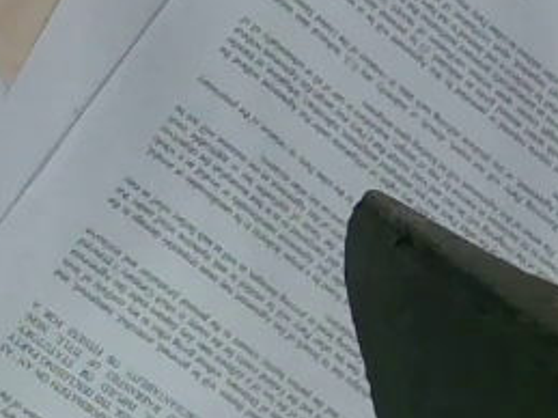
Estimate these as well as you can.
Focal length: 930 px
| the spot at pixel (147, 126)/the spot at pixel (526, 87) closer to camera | spot at pixel (147, 126) |
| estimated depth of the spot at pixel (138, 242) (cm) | 32.2 |
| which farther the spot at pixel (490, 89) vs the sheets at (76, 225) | spot at pixel (490, 89) |
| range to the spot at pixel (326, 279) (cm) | 35.0 |
